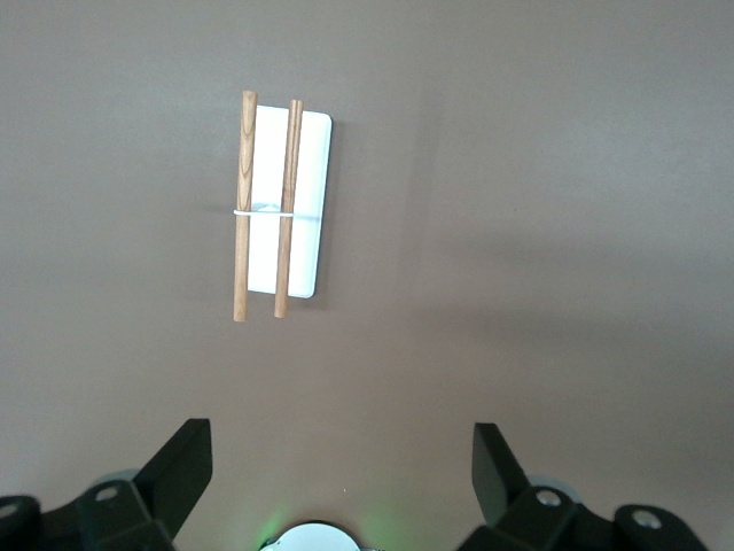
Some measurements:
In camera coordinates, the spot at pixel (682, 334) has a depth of 23.6 inches.
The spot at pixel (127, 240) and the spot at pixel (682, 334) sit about 30.0 inches from each other.
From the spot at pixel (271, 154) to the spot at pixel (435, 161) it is 8.2 inches.
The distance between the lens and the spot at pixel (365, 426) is 25.3 inches.
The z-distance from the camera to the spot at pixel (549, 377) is 24.3 inches.
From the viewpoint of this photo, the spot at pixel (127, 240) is 23.5 inches away.
